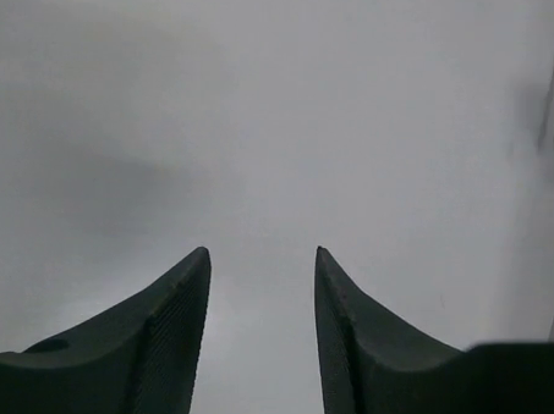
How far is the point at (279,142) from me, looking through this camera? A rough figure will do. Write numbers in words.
Twenty-nine centimetres
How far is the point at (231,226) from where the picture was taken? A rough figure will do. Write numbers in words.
Twenty-nine centimetres
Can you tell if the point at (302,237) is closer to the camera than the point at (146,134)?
No
